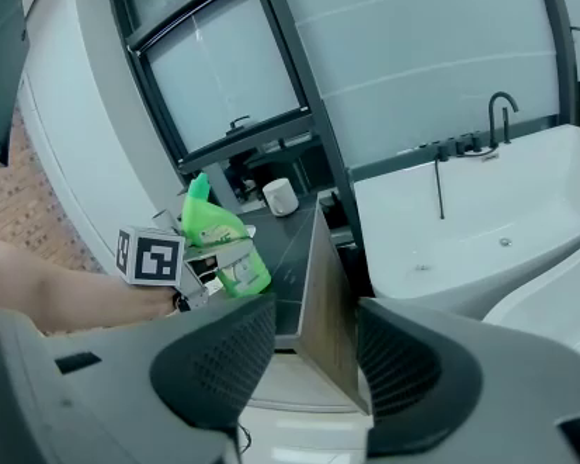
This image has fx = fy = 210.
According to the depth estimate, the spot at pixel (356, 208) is 1184 mm from the camera.
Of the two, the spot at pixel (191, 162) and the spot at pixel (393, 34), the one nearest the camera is the spot at pixel (393, 34).
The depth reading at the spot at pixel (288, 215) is 626 mm.
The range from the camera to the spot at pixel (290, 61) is 796 mm.
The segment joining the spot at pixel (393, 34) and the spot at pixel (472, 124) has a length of 651 mm.
